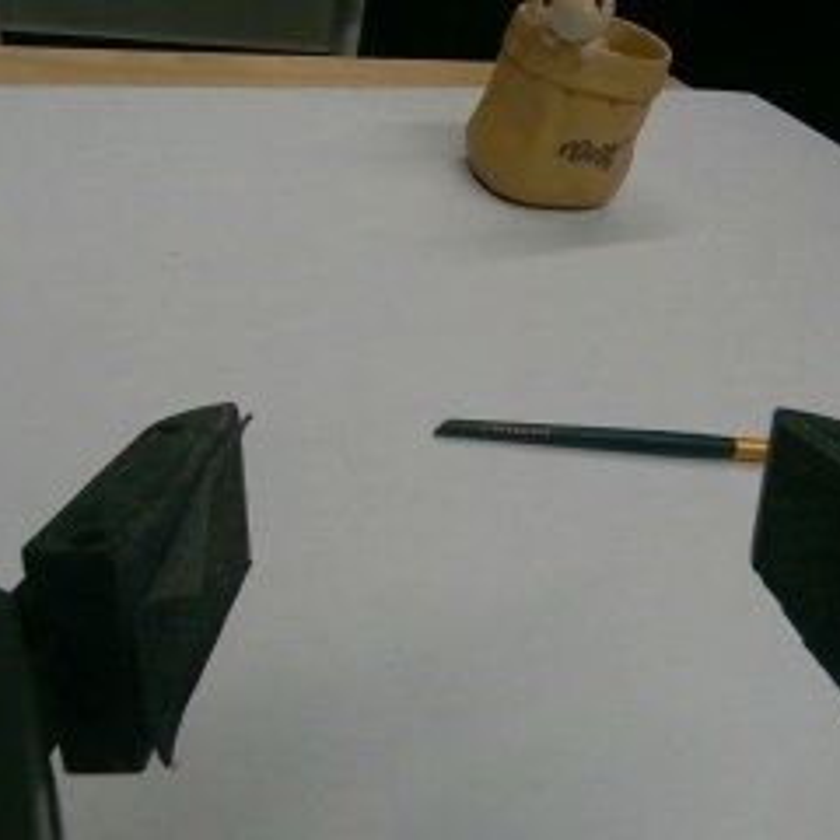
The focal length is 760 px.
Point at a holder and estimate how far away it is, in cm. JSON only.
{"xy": [572, 110], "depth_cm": 34.7}
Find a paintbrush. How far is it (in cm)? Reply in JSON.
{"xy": [596, 435], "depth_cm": 26.0}
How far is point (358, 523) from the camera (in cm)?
21.3
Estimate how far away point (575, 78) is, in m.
0.338
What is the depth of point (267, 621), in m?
0.184
